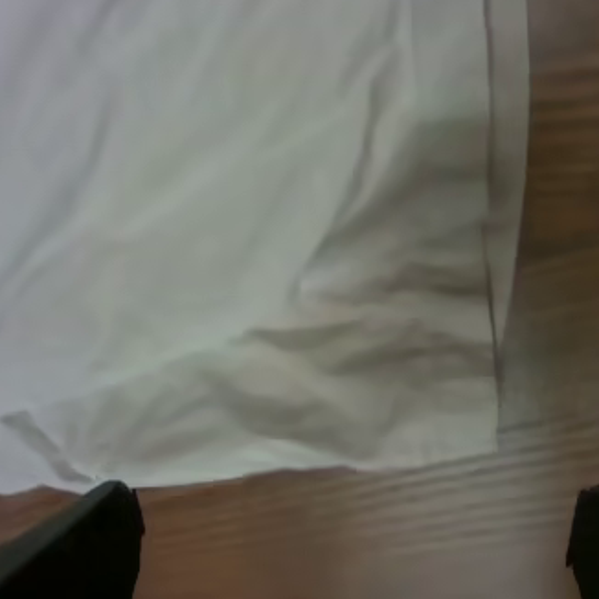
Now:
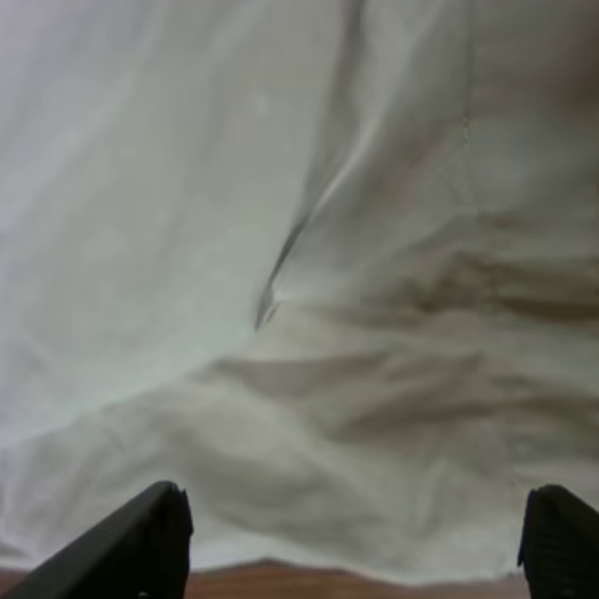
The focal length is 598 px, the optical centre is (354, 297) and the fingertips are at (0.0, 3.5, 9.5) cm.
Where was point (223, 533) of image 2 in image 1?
[255, 441]
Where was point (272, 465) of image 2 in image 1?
[285, 398]
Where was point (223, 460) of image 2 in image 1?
[251, 397]
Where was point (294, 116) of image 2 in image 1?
[326, 181]
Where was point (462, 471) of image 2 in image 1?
[407, 388]
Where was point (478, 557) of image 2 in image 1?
[414, 445]
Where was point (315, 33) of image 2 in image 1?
[341, 141]
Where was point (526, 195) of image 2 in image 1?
[445, 229]
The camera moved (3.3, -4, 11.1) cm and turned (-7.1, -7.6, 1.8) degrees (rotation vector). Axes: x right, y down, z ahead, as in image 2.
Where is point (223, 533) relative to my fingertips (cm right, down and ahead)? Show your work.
In image 1: (255, 441)
Lens distortion: small
Without the rotation = (255, 441) rotated by (7.1, 7.6, -1.8) degrees = (340, 365)
Parallax in y = 365 - 533 = -168 px
Pixels from centre = 365 - 297 = 68 px
Depth = (focal length * move down - pixels from centre * move ahead) / parallax = (598 * (-4) - 68 * 11.1) / (-168) = (-2392 - 754.8) / (-168) = -3146.8 / (-168) = 18.7 cm
Right of the camera = (x - centre x) * depth / focal length = (223 - 354) * 18.7 / 598 = -4.1 cm
Down from the camera = (y - centre y) * depth / focal length = (533 - 297) * 18.7 / 598 = 7.4 cm
Offset = (right, down, depth) - fingertips = (-4.1, 7.4, 18.7) - (0.0, 3.5, 9.5) = (-4.1, 3.9, 9.2) cm
Between the fingers? no
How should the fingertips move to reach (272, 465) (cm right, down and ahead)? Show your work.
In image 1: (285, 398)
Lens distortion: small
Without the rotation = (285, 398) rotated by (7.1, 7.6, -1.8) degrees = (367, 323)
Parallax in y = 323 - 465 = -142 px
Pixels from centre = 323 - 297 = 26 px
Depth = (focal length * move down - pixels from centre * move ahead) / parallax = (598 * (-4) - 26 * 11.1) / (-142) = (-2392 - 288.6) / (-142) = -2680.6 / (-142) = 18.9 cm
Right of the camera = (x - centre x) * depth / focal length = (272 - 354) * 18.9 / 598 = -2.6 cm
Down from the camera = (y - centre y) * depth / focal length = (465 - 297) * 18.9 / 598 = 5.3 cm
Offset = (right, down, depth) - fingertips = (-2.6, 5.3, 18.9) - (0.0, 3.5, 9.5) = (-2.6, 1.8, 9.4) cm
Between the fingers? no
